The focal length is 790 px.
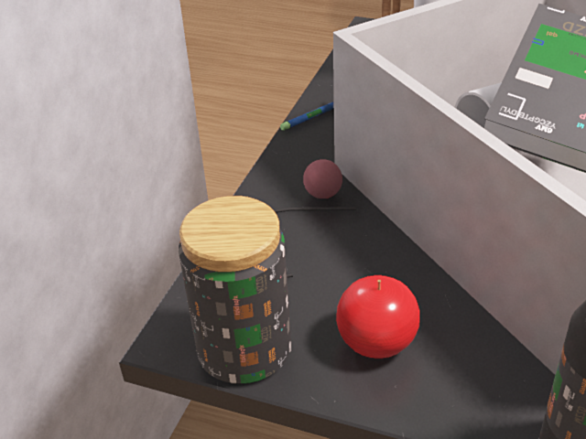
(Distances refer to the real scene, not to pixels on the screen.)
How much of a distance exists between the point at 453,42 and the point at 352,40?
0.501 feet

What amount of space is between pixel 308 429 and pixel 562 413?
0.700 ft

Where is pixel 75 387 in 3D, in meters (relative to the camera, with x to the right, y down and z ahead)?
(-0.341, 0.264, 1.248)

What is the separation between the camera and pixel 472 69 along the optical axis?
91.8 centimetres

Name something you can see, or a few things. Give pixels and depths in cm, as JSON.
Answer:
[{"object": "pen", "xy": [307, 116], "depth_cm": 98.4}, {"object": "book", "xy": [571, 91], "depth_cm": 70.8}, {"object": "ball", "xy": [322, 178], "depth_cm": 83.8}]

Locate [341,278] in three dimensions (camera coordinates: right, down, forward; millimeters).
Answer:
(47, 58, 770)

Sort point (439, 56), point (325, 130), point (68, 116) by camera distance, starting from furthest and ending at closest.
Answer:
point (68, 116) > point (325, 130) > point (439, 56)

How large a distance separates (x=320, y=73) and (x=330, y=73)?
0.045 ft

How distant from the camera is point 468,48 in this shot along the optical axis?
35.24 inches

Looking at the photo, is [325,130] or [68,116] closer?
[325,130]

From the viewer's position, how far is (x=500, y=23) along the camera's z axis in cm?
89.9

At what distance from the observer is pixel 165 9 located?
1.283m

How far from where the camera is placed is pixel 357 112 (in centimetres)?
81.6

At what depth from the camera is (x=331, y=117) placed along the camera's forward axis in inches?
39.11

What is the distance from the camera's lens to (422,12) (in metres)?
0.831

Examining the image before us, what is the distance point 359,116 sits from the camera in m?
0.816

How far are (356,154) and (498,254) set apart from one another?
0.228 metres
